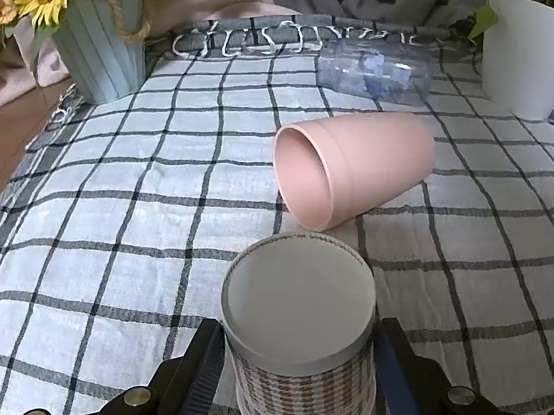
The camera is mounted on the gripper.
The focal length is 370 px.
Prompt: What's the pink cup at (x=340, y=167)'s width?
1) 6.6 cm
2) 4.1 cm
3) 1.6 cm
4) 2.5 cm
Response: 1)

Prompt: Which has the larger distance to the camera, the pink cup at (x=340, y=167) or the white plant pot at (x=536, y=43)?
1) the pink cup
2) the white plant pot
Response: 2)

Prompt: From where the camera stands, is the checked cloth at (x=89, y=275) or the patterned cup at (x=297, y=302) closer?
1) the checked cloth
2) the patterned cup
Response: 2)

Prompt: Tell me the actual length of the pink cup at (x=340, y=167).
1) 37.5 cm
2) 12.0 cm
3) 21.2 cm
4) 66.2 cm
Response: 2)

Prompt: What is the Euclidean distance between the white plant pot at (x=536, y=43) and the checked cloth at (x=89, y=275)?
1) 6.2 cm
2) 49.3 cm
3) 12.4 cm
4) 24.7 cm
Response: 2)

